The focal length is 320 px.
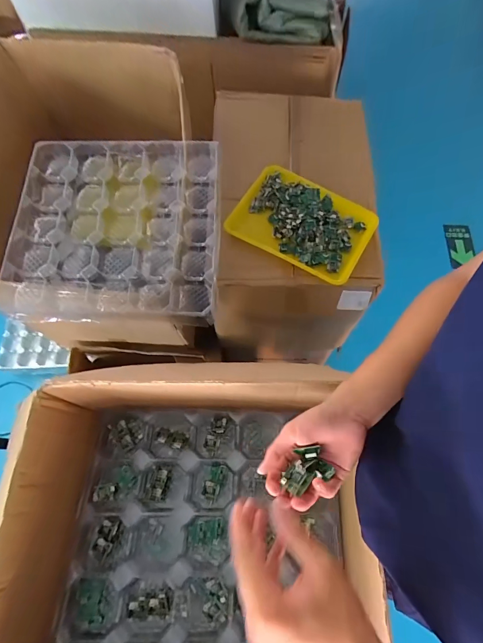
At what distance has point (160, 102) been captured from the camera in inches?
34.71

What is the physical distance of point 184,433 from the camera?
0.575 metres

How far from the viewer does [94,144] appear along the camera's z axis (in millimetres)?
755

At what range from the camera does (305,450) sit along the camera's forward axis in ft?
1.196

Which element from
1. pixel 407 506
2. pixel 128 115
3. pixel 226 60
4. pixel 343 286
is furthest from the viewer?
pixel 226 60

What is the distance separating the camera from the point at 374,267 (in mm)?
789

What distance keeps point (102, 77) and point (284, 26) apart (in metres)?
0.544

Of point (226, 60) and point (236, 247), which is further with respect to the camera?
point (226, 60)

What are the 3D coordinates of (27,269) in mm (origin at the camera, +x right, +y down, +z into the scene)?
(-411, -94, 690)

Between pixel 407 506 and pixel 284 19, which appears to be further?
pixel 284 19

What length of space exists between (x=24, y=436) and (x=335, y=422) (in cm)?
38.8

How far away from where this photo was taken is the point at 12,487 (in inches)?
15.89

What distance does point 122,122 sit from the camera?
97.2cm

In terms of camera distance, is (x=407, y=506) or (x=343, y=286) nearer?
(x=407, y=506)

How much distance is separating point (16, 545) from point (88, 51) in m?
0.977

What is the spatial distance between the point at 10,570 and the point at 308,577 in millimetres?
364

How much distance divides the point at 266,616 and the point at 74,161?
85.9cm

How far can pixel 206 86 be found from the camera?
1.184 metres

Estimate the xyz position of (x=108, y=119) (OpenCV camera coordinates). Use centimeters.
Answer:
(-34.7, -53.5, 96.9)

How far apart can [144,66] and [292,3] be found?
0.505 metres

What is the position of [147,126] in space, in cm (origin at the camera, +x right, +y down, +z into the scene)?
(-24.2, -51.8, 95.9)

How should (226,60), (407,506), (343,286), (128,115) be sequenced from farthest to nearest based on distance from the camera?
(226,60) > (128,115) > (343,286) > (407,506)

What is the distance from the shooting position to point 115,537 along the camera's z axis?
19.67 inches
